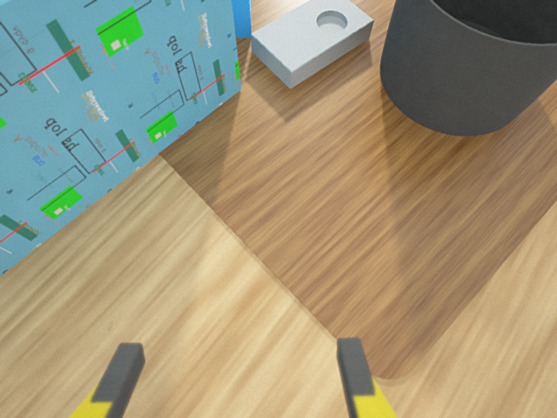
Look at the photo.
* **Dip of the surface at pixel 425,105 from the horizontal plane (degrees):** 86
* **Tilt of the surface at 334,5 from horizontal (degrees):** 0
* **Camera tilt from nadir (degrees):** 24
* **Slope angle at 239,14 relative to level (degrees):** 90
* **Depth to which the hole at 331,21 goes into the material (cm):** 0.4
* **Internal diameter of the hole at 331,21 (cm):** 1.8
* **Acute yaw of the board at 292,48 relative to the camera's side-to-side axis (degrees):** 39
